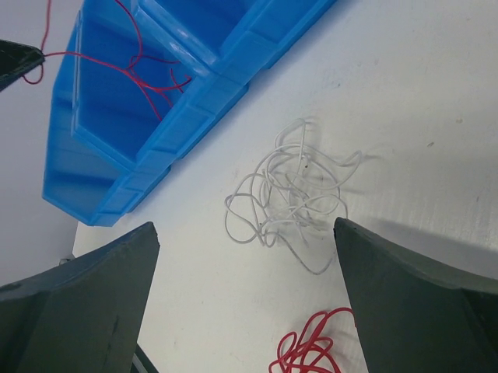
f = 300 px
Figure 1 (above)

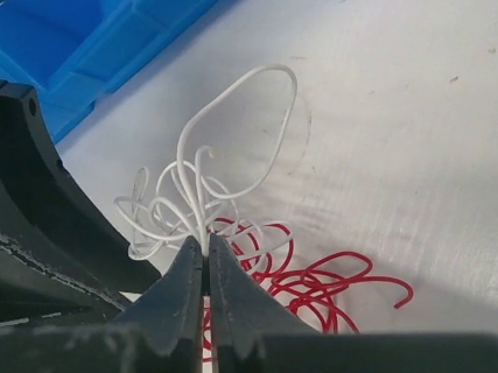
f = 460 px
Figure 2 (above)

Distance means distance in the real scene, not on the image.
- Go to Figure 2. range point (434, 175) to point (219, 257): 11 cm
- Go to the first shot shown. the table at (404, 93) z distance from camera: 18 cm
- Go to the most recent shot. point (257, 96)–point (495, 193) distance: 14 cm
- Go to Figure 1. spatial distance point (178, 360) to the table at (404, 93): 31 cm
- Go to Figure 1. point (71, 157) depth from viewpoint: 43 cm
